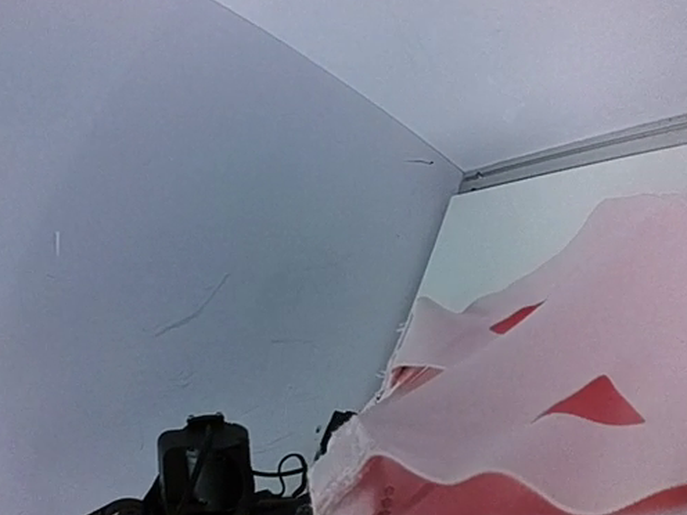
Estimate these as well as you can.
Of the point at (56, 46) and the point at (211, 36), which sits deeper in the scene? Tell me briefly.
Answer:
The point at (211, 36) is more distant.
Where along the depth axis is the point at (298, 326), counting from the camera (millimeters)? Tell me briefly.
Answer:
I'd say 597 millimeters.
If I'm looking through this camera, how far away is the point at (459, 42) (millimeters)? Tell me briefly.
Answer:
Close to 495 millimeters.
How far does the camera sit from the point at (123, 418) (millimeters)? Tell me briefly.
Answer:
Approximately 487 millimeters.
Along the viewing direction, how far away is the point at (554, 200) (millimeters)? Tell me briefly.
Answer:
Maybe 520 millimeters.
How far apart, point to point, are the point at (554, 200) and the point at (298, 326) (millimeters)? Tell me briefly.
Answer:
Just about 351 millimeters.
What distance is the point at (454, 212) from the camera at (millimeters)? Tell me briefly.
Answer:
682 millimeters.
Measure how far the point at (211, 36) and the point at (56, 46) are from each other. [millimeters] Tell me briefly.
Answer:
Straight line: 202 millimeters.
